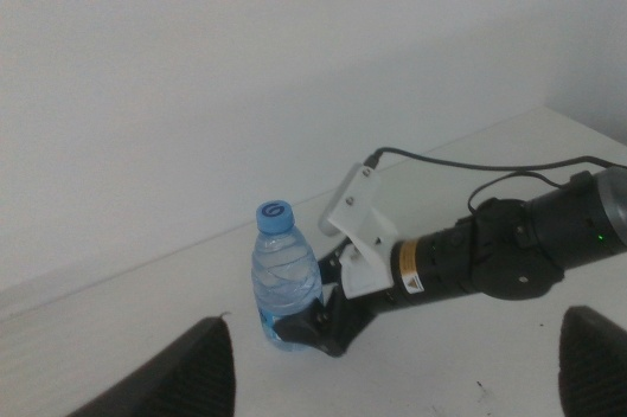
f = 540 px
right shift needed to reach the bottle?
No.
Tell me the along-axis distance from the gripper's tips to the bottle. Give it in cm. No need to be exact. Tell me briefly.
Close to 33cm.
